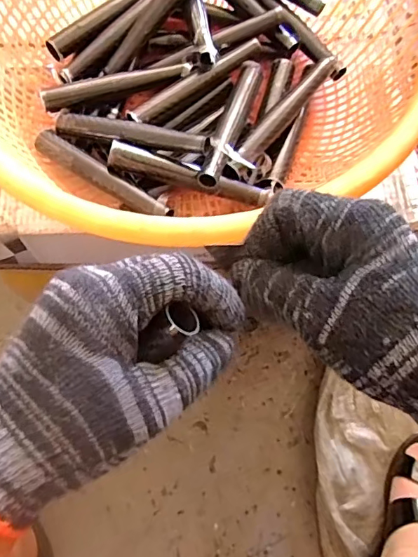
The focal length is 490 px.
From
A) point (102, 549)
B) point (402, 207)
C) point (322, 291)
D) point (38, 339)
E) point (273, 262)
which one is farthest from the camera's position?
point (102, 549)

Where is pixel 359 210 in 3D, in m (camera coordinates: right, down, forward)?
(0.066, -0.030, 0.219)

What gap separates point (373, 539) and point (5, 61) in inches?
27.29

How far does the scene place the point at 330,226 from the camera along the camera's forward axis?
22.1cm

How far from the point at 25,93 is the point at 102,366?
0.38 m

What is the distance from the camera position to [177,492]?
66.1 cm

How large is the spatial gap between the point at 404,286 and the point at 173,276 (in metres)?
0.10

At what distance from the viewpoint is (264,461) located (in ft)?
2.23

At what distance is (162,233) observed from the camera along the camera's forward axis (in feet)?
1.06

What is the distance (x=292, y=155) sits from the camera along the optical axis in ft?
1.52

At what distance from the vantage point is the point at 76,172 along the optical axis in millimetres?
432

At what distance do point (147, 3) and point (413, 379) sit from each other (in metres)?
0.42

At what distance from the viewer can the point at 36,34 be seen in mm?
474

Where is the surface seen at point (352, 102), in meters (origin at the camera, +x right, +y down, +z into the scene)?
(0.135, -0.167, 0.465)

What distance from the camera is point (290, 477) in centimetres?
67.5

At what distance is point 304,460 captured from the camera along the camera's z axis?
680 mm

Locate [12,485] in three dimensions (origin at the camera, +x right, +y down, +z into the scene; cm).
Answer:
(-7.1, 7.5, 17.8)

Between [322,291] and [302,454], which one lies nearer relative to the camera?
[322,291]

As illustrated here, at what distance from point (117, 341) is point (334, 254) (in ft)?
0.34

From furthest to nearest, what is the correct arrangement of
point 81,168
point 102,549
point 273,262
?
point 102,549, point 81,168, point 273,262

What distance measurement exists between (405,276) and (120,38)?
1.260 feet

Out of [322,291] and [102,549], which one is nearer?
[322,291]
